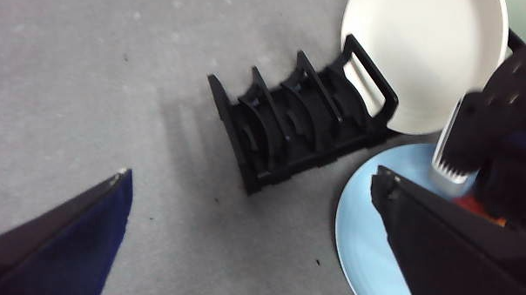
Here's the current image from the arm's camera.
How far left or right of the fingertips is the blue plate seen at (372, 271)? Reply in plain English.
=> Approximately 11.4cm right.
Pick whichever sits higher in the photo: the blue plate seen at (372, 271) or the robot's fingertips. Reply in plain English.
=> The robot's fingertips are higher in the photo.
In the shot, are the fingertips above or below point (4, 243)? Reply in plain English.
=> The fingertips appear above point (4, 243) in the shot.
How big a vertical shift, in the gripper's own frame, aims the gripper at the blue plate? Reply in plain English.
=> A correction of 21.7cm down.
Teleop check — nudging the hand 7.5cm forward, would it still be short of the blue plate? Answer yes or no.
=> yes
